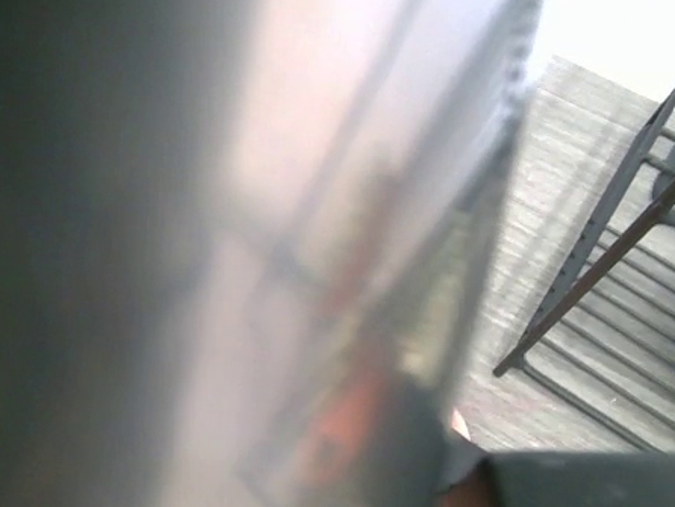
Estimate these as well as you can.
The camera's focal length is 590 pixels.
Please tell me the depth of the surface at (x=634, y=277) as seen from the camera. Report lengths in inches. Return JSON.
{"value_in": 13}
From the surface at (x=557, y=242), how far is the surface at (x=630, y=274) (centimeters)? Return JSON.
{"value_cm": 4}
